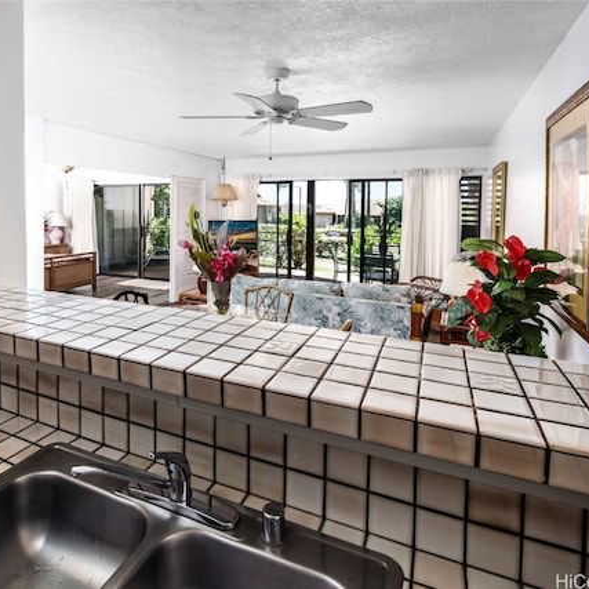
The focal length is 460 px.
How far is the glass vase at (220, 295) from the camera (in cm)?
297.3
